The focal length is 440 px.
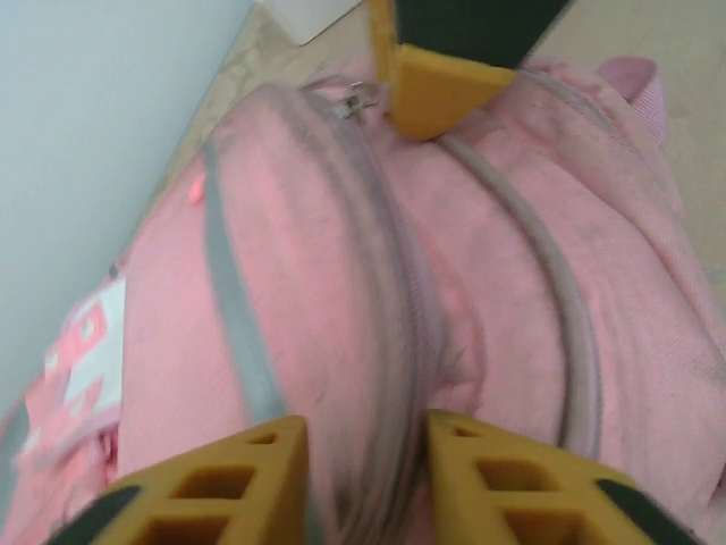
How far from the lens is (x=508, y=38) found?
11.8cm

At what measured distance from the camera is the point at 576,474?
0.065 meters

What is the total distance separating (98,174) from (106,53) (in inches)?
5.60

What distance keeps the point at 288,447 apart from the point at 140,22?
0.633 metres

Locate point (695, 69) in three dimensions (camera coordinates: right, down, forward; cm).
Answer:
(17.4, -10.3, 22.6)

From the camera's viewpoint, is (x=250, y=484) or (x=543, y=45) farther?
(x=543, y=45)

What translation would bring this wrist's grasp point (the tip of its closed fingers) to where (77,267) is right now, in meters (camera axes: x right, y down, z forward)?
(-0.345, -0.037, 0.444)

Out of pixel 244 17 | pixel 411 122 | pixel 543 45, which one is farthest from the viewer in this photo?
pixel 244 17

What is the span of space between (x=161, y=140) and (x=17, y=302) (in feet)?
0.855

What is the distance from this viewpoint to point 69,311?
0.539 metres

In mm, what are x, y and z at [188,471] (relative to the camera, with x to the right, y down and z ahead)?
(-27, 32, 69)

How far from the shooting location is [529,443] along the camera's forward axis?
75 mm

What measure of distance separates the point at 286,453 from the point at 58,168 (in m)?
0.566

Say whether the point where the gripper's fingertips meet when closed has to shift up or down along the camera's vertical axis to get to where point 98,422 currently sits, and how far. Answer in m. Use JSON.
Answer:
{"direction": "down", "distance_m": 0.036}

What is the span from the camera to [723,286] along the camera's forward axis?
0.602 ft

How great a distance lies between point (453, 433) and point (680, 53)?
262 millimetres

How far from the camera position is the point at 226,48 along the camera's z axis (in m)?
0.577

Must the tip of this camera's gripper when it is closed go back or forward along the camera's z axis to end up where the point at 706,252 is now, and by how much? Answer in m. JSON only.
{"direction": "forward", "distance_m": 0.098}

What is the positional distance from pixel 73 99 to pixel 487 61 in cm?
54.7

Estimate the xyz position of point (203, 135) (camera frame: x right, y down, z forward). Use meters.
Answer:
(-0.179, -0.154, 0.508)

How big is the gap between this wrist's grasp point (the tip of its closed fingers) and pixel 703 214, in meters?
0.197

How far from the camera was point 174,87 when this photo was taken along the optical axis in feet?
1.930

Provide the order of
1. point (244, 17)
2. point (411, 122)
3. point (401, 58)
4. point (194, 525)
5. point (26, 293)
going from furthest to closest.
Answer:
point (244, 17), point (26, 293), point (411, 122), point (401, 58), point (194, 525)

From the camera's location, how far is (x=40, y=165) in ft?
1.614

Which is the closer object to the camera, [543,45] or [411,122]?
[411,122]

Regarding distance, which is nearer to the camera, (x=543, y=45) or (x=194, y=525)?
(x=194, y=525)

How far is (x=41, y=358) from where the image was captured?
524 mm
